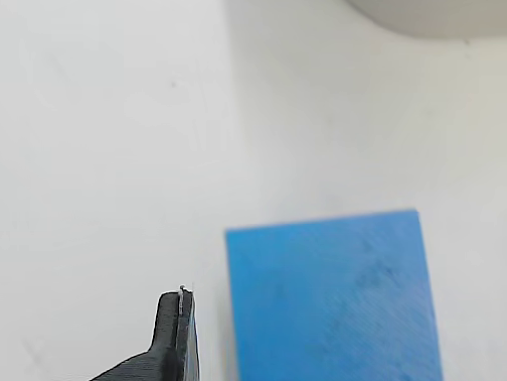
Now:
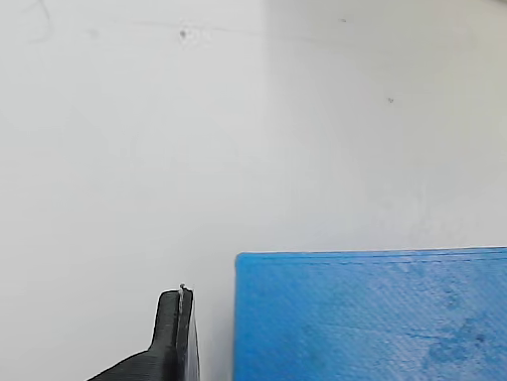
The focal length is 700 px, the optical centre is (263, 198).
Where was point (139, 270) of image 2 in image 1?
[165, 250]
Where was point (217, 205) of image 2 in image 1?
[216, 201]
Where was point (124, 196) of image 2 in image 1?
[151, 201]
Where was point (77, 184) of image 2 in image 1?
[117, 196]
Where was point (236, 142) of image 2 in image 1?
[226, 158]
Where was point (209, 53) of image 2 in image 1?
[203, 97]
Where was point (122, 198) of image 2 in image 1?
[149, 202]
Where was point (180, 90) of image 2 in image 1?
[184, 125]
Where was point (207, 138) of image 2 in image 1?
[206, 157]
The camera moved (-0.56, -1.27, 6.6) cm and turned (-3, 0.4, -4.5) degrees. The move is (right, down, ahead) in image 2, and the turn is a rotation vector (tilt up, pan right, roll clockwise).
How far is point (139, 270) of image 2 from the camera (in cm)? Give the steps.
In image 1: (165, 250)
Lens distortion: small
Corrected for the turn = (165, 250) rotated by (3, -0.4, 4.5) degrees = (158, 205)
Parallax in y = 205 - 270 = -65 px
Pixels from centre = 205 - 198 = 7 px
Depth = (focal length * move down - pixels from centre * move ahead) / parallax = (700 * (-1.27) - 7 * 6.6) / (-65) = (-889 - 46.2) / (-65) = -935.2 / (-65) = 14.4 cm
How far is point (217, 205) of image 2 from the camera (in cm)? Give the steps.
In image 1: (216, 201)
Lens distortion: small
Corrected for the turn = (216, 201) rotated by (3, -0.4, 4.5) degrees = (212, 160)
Parallax in y = 160 - 205 = -45 px
Pixels from centre = 160 - 198 = -38 px
Depth = (focal length * move down - pixels from centre * move ahead) / parallax = (700 * (-1.27) - (-38) * 6.6) / (-45) = (-889 - (-250.8)) / (-45) = -638.2 / (-45) = 14.2 cm
